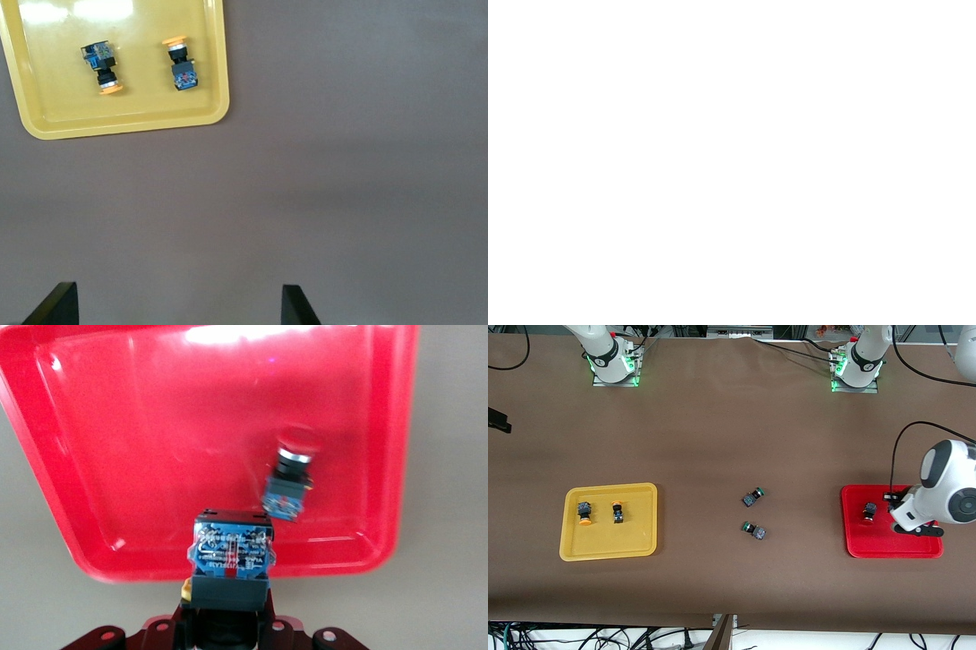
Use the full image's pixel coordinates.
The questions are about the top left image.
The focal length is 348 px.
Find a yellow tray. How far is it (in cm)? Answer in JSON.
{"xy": [152, 4], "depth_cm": 52.9}
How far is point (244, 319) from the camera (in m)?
0.695
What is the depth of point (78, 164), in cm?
59.9
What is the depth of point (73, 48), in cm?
54.6
